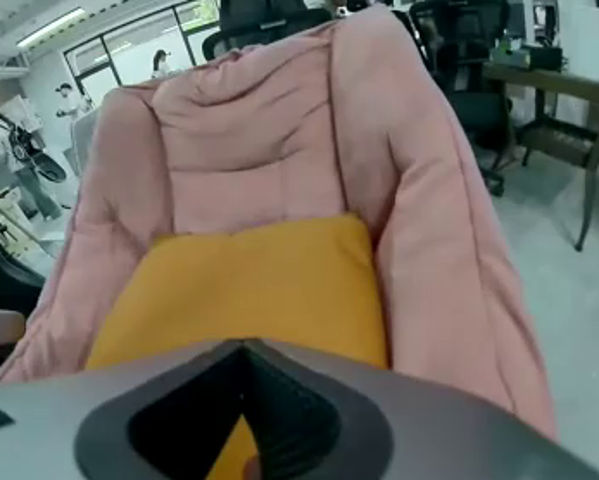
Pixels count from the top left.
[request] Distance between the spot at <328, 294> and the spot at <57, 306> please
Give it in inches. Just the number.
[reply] 15.4
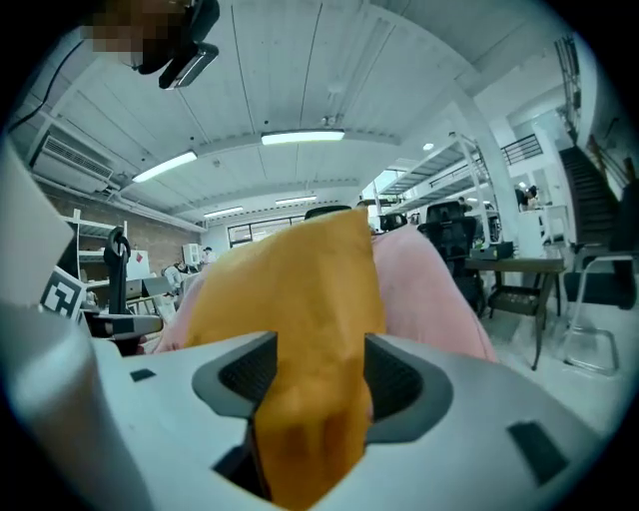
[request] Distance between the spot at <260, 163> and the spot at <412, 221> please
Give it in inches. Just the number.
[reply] 118.1
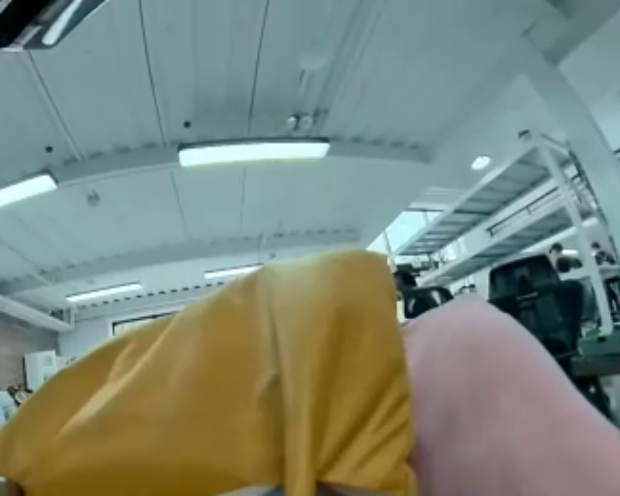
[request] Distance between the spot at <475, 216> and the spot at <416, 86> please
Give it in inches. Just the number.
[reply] 48.8
